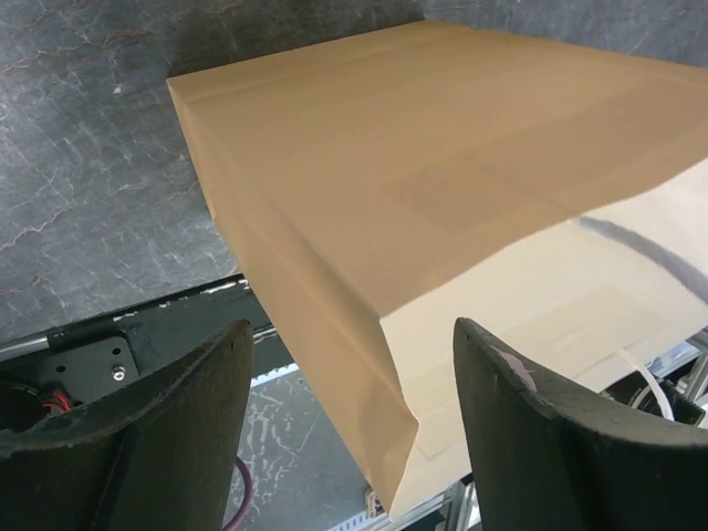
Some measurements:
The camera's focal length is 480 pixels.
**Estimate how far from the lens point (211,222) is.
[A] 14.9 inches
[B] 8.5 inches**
[A] 14.9 inches

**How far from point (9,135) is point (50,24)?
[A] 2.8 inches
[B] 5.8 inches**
[A] 2.8 inches

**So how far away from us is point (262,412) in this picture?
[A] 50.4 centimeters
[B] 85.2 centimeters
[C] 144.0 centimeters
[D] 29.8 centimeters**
[A] 50.4 centimeters

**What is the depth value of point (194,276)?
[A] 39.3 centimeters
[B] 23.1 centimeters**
[A] 39.3 centimeters

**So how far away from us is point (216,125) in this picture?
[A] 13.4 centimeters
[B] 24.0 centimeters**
[B] 24.0 centimeters

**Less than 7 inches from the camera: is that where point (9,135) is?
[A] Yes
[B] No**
[B] No

